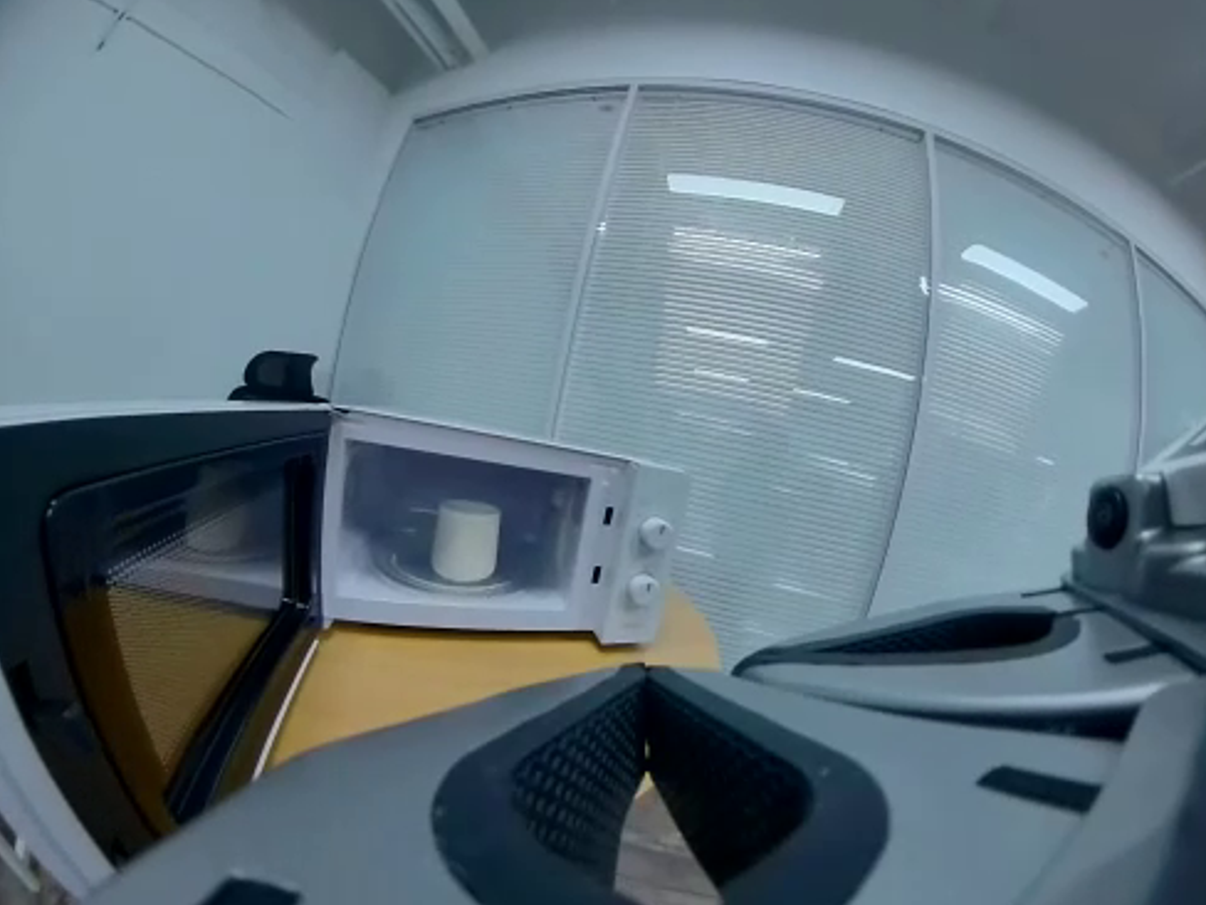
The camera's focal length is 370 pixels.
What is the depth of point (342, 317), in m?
1.405
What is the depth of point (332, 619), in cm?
34.6
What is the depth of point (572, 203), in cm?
116.3
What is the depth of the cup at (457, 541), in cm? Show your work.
Real size ≈ 8.5 cm
Edge pixels: (433, 538), (497, 547)
Apparent size = √((497 - 433)² + (547 - 538)²) = 65 px
Distance from the camera = focal length · real size / apparent size = 370 · 8.5 / 65 = 48.4 cm
